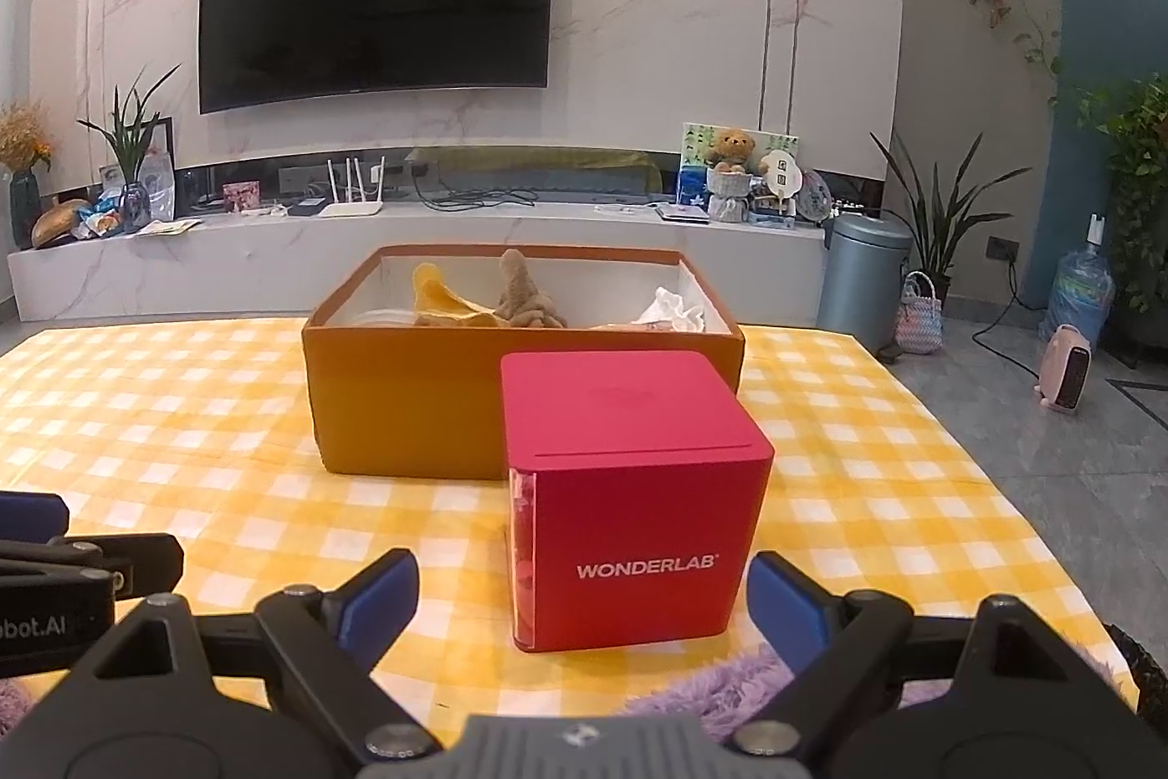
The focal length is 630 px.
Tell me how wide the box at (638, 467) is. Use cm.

about 11.4 centimetres

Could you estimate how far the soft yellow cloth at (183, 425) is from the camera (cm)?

about 47.2 centimetres

